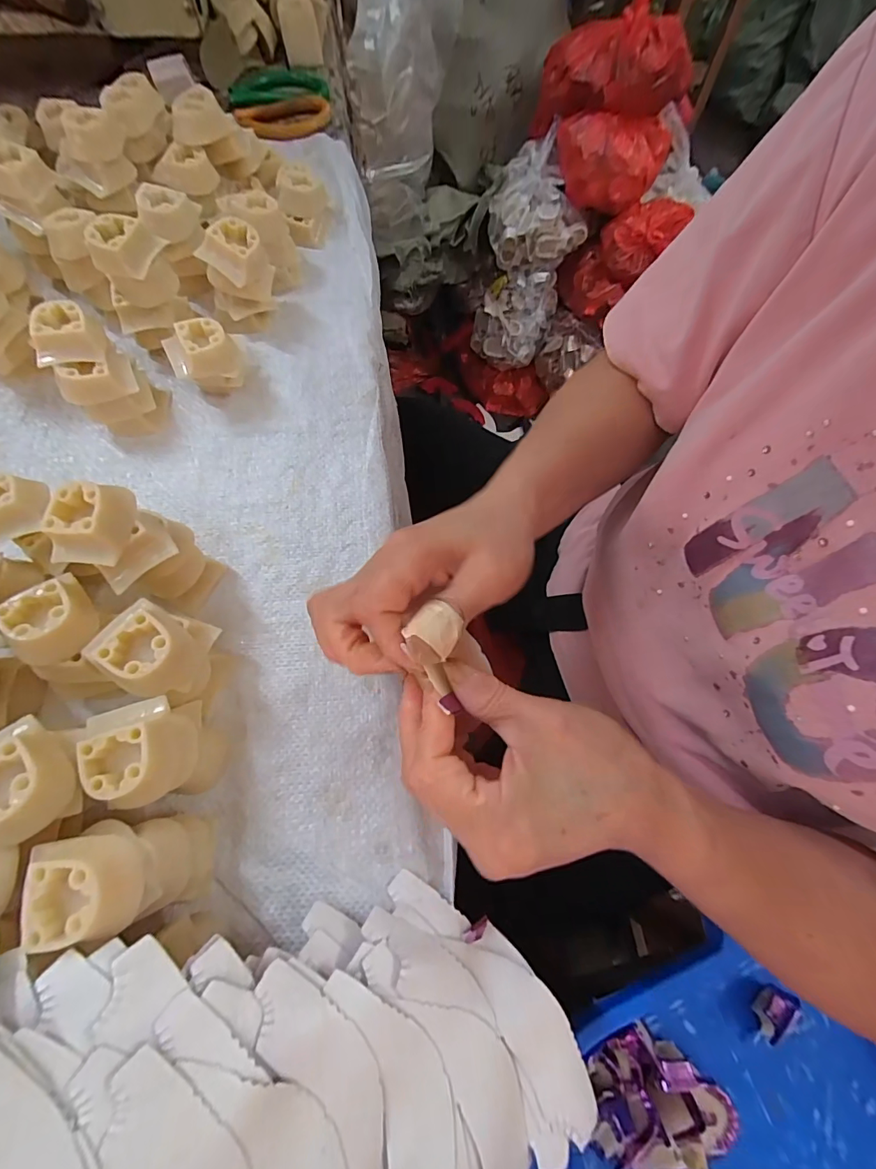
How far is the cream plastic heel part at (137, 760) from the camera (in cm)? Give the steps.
Endpoints: (75, 753), (198, 753)
True span ≈ 6.3 cm
Span in pixels = 198 - 75 = 123 px
Focal length ≈ 450 px
Distance from the camera = focal length * true span / span in pixels = 450 * 6.3 / 123 = 23.0 cm
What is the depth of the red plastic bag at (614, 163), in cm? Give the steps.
Endpoints: (556, 152), (670, 152)
True span ≈ 23.1 cm
Span in pixels = 670 - 556 = 114 px
Distance from the camera = focal length * true span / span in pixels = 450 * 23.1 / 114 = 91.2 cm
